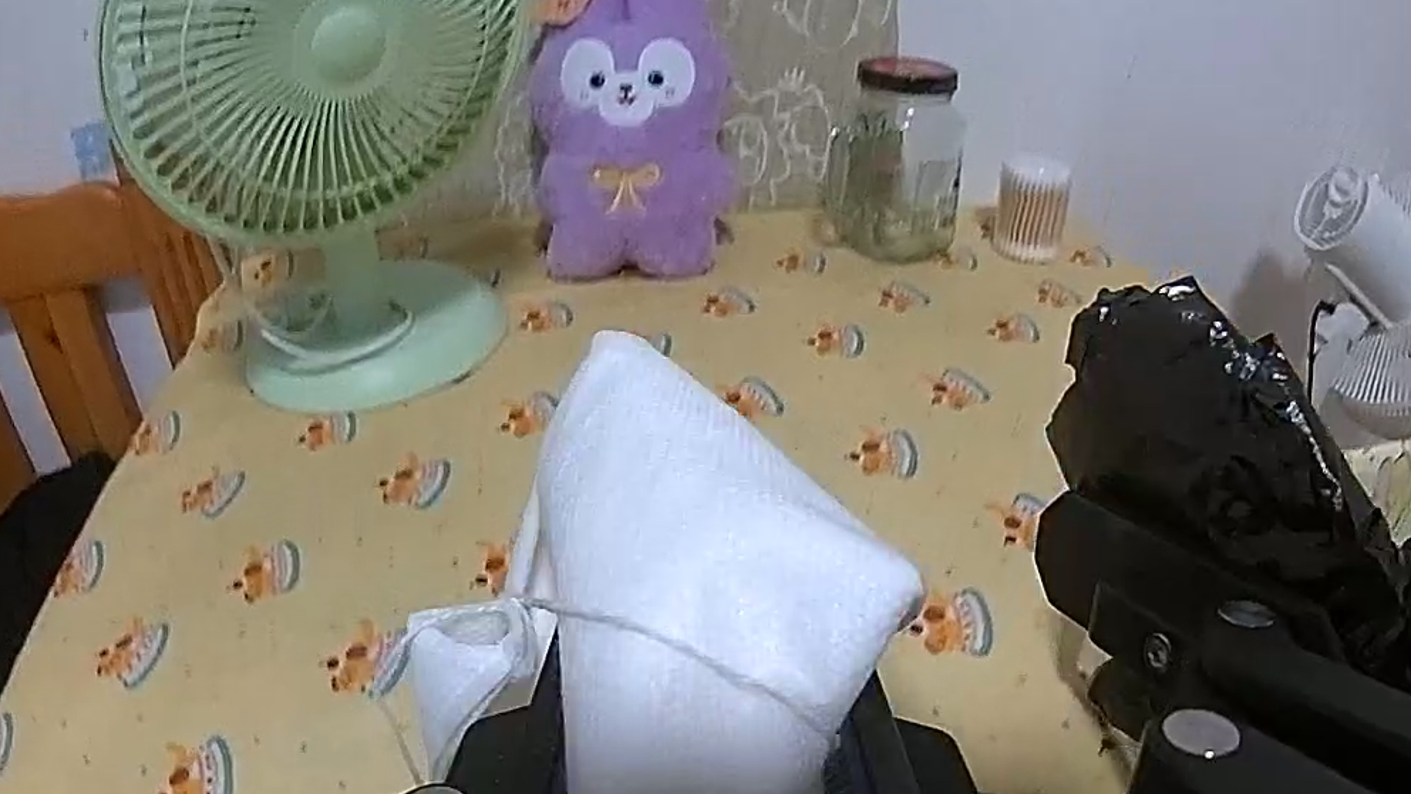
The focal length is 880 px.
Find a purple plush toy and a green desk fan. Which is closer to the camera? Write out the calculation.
Purple plush toy: pixel (633, 77), depth ≈ 55.7 cm
Green desk fan: pixel (309, 19), depth ≈ 32.2 cm
Depths: 32.2 < 55.7
Closer: green desk fan
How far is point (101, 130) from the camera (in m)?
0.563
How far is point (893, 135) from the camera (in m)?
0.577
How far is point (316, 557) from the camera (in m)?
0.375
